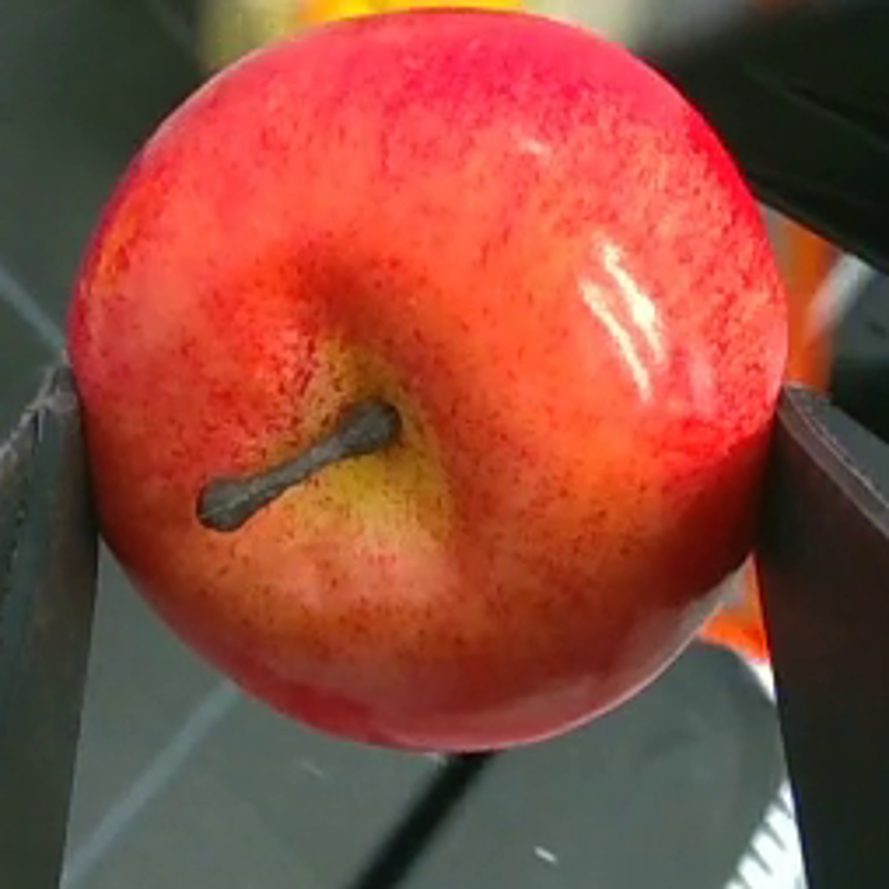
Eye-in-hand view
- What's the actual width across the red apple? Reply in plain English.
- I'd estimate 2.7 in.
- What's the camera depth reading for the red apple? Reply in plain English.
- Estimated at 4.9 in.
